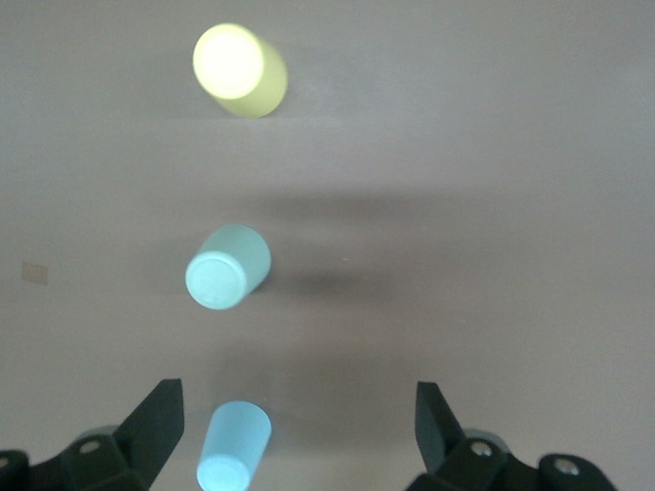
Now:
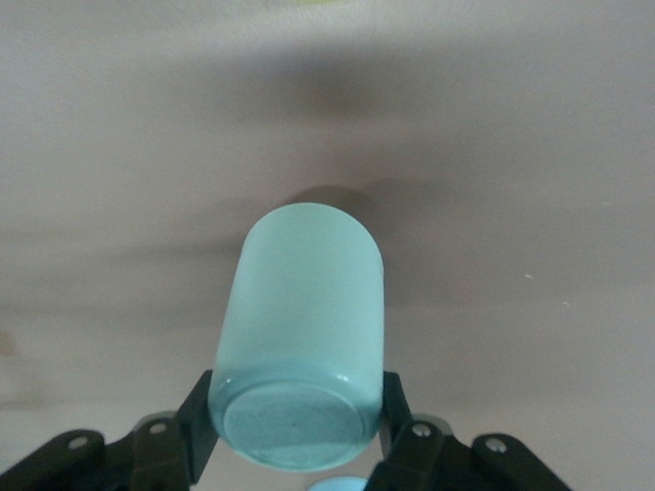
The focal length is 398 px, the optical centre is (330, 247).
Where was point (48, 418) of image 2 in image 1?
[50, 335]
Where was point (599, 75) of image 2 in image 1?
[365, 160]
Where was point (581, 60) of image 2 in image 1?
[357, 153]
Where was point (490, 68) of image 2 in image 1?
[318, 151]
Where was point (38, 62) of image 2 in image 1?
[115, 124]
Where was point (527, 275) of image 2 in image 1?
[344, 258]
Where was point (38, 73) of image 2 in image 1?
[113, 129]
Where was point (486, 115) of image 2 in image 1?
[317, 172]
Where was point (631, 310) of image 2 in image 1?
[401, 285]
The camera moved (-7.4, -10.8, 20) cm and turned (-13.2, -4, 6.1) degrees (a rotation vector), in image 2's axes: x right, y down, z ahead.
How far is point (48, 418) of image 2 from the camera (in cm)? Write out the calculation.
In image 1: (50, 335)
Lens distortion: small
Without the rotation = (50, 335) rotated by (13.2, 4, -6.1) degrees = (103, 266)
Parallax in y = 266 - 418 = -152 px
Pixels from centre = 266 - 247 = 19 px
Depth = (focal length × move down - pixels from centre × move ahead) / parallax = (398 × (-10.8) - 19 × 20) / (-152) = (-4298.4 - 380) / (-152) = -4678.4 / (-152) = 30.8 cm
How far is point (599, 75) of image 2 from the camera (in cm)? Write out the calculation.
In image 1: (365, 160)
Lens distortion: small
Without the rotation = (365, 160) rotated by (13.2, 4, -6.1) degrees = (382, 51)
Parallax in x = 382 - 599 = -217 px
Pixels from centre = 382 - 330 = 52 px
Depth = (focal length × move right - pixels from centre × move ahead) / parallax = (398 × (-7.4) - 52 × 20) / (-217) = (-2945.2 - 1040) / (-217) = -3985.2 / (-217) = 18.4 cm
